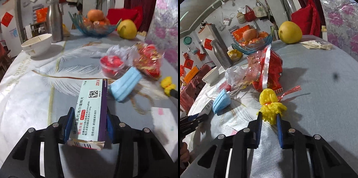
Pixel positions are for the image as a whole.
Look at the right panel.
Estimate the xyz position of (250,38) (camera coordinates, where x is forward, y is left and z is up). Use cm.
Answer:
(38.8, 9.8, 27.1)

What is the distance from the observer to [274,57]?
196 mm

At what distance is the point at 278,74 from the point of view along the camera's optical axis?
0.20 m

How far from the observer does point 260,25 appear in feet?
5.88

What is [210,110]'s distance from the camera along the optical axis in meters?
0.22

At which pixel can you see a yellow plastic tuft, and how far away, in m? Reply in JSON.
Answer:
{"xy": [270, 105], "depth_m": 0.120}

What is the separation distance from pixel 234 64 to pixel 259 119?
46.9 cm

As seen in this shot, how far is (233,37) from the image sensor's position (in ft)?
6.18

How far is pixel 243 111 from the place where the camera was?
17.0cm

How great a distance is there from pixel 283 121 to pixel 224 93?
15.5 centimetres

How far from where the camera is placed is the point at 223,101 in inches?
7.18

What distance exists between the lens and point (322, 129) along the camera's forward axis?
0.302 feet

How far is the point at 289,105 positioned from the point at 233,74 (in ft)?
0.52

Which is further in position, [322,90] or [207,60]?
[207,60]

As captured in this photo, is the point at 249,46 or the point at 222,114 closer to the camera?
the point at 222,114

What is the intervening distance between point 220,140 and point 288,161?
88 millimetres

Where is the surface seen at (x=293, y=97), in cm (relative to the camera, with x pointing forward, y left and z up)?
(15.2, -4.6, -1.7)

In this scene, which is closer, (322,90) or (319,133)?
(319,133)
